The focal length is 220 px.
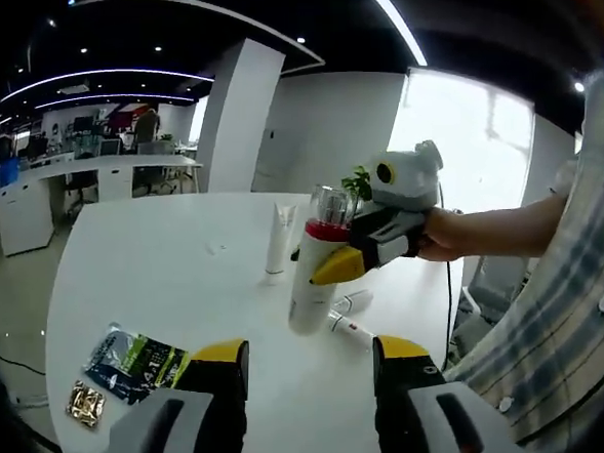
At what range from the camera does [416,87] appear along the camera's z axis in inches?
80.09

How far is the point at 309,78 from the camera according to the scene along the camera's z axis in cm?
301.2

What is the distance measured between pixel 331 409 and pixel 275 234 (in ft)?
1.06

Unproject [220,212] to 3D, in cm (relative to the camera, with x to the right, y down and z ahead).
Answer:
(-32.2, -5.8, 82.2)

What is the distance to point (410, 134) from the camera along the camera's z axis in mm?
2207

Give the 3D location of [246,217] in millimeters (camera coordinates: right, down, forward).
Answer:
(-216, -35, 830)

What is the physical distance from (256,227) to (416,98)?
2.60 m

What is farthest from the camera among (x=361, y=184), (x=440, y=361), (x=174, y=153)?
(x=174, y=153)

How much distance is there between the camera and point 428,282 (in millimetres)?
644

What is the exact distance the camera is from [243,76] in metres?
2.20

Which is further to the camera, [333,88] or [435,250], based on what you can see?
[333,88]

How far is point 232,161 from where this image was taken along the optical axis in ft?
8.82

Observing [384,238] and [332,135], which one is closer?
[384,238]

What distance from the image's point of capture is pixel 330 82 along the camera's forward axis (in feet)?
9.12

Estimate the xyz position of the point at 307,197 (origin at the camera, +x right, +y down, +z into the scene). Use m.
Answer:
(0.035, -0.201, 1.487)

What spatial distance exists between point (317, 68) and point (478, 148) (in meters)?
2.66

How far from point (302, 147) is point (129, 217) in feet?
9.70

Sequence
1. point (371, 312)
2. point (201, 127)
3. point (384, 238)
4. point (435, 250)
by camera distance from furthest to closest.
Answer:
point (201, 127) > point (371, 312) > point (435, 250) > point (384, 238)

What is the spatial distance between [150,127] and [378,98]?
11.985ft

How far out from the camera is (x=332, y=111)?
2819 millimetres

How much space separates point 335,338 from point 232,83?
2839 millimetres

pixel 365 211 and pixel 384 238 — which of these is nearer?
pixel 384 238

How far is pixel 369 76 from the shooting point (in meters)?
2.38
